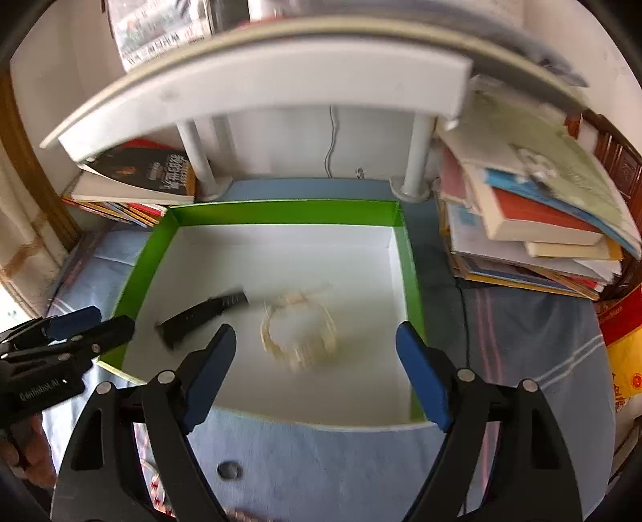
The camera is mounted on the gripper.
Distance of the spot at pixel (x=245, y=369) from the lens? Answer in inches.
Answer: 8.4 in
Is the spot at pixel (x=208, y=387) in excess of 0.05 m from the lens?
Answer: yes
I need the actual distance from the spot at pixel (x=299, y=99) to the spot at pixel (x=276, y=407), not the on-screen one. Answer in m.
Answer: 0.224 m
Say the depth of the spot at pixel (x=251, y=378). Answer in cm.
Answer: 20.9 cm
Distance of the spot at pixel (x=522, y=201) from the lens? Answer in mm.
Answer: 143 mm
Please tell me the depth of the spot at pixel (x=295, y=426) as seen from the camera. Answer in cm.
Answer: 18.1 cm
